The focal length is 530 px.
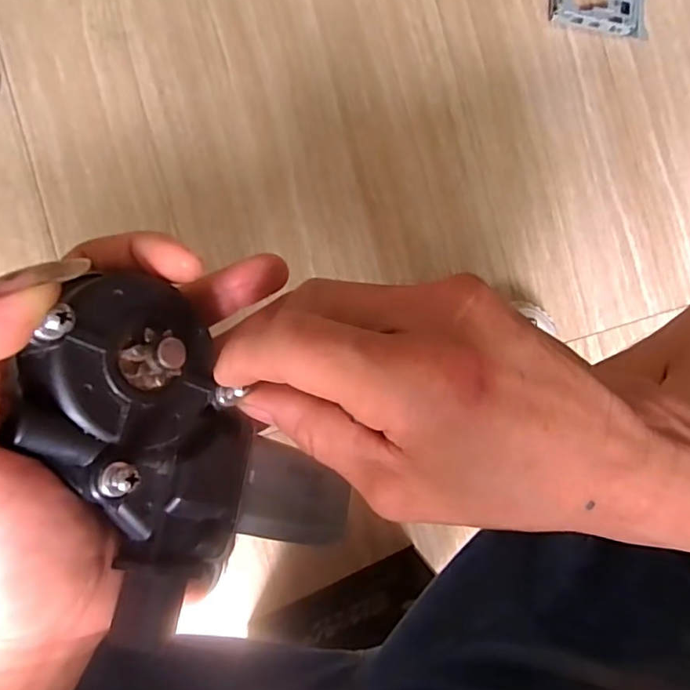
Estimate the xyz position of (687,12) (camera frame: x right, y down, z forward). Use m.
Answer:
(0.496, -0.482, 0.732)

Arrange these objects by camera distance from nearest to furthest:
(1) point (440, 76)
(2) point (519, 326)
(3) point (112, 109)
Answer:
(2) point (519, 326), (3) point (112, 109), (1) point (440, 76)

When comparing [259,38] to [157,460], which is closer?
[157,460]

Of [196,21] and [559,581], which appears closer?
[559,581]

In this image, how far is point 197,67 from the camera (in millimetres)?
642

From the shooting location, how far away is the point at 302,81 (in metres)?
0.663

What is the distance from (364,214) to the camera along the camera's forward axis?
67.4 cm

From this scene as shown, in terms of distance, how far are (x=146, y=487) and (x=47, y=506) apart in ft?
0.097

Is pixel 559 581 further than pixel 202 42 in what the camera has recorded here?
No

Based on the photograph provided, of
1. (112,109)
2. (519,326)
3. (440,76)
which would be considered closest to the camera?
(519,326)

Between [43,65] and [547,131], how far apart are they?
0.641 meters

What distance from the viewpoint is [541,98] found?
71.0 cm

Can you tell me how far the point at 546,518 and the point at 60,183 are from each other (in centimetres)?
64.4

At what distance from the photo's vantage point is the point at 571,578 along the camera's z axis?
0.348 metres

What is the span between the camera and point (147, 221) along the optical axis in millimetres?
626

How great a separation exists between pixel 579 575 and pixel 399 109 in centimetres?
57.9

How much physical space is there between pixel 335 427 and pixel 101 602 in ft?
0.297

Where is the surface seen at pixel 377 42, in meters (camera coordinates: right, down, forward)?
(0.043, -0.398, 0.678)

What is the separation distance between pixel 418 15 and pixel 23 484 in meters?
0.745

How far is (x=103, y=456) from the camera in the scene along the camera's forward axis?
0.520 feet

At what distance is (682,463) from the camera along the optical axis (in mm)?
167

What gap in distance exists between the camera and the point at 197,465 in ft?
0.573

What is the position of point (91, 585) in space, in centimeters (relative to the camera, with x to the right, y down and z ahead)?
(-7.6, 7.2, 16.5)
